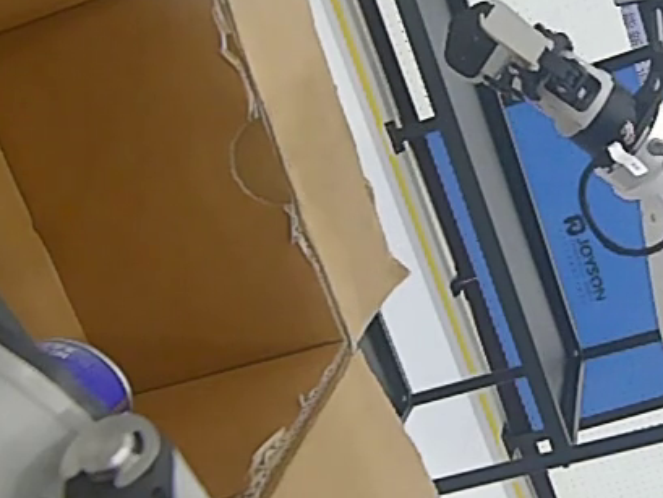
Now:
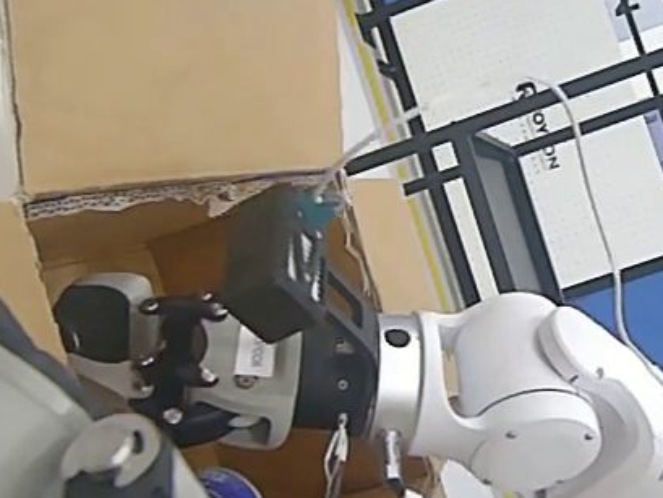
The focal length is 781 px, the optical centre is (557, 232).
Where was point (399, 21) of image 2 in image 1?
out of view
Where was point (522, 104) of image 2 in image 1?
out of view
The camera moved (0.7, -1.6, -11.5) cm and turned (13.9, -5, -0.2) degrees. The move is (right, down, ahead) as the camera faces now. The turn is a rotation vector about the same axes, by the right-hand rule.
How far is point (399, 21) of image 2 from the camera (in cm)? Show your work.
In image 1: out of view, so can't triangulate
Depth by eye ≈ 337.4 cm
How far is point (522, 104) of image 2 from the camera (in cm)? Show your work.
In image 1: out of view, so can't triangulate
Depth by eye ≈ 109.7 cm
